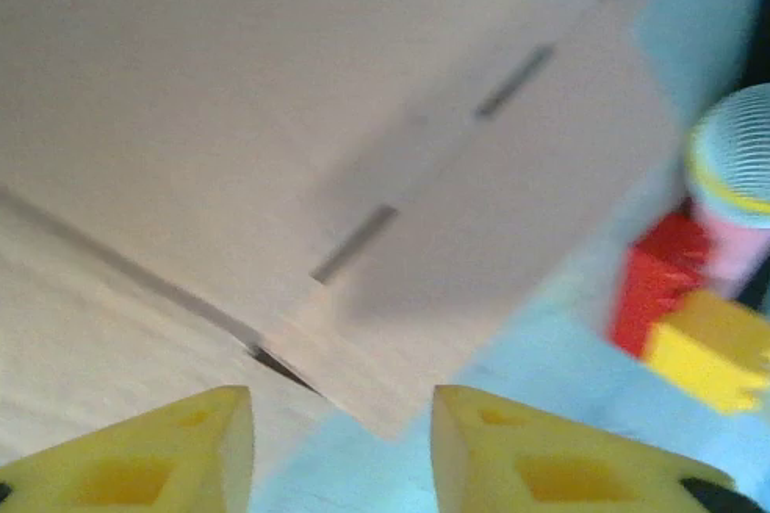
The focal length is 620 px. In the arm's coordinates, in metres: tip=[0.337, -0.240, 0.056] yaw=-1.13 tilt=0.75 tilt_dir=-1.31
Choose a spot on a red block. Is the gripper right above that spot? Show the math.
Red block: at (667, 258)
Going straight down, the gripper lands at: (211, 298)
Offset right in the picture: about 0.195 m
Offset up in the picture: about -0.085 m, ignoring height (the point only appears above the landing spot because of the viewpoint)
Picture right, in the arm's axes = (cos(yaw), sin(yaw)) = (cos(-1.13), sin(-1.13)) = (0.427, -0.904)
Picture up, in the arm's axes = (-sin(yaw), cos(yaw)) = (0.904, 0.427)
Move = offset right * picture right + offset up * picture up = 0.195 * (0.427, -0.904) + (-0.085) * (0.904, 0.427) = (0.006, -0.213) m
Goal = tip + move = (0.337, -0.240) + (0.006, -0.213) = (0.343, -0.453) m
Distance to move = sqrt(0.006^2 + (-0.213)^2) = 0.213 m
Lined up (within 0.02 m)? 0.213 >= 0.02, so no
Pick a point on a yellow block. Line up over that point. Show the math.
Yellow block: at (712, 347)
Going straight down, the gripper lands at: (211, 298)
Offset right in the picture: about 0.187 m
Offset up in the picture: about -0.110 m
Picture right, in the arm's axes = (cos(yaw), sin(yaw)) = (cos(-1.13), sin(-1.13)) = (0.427, -0.904)
Picture up, in the arm's axes = (-sin(yaw), cos(yaw)) = (0.904, 0.427)
Move = offset right * picture right + offset up * picture up = 0.187 * (0.427, -0.904) + (-0.110) * (0.904, 0.427) = (-0.020, -0.216) m
Goal = tip + move = (0.337, -0.240) + (-0.020, -0.216) = (0.317, -0.456) m
Distance to move = sqrt((-0.020)^2 + (-0.216)^2) = 0.217 m
Already lined up (within 0.02 m)? 0.217 >= 0.02, so no
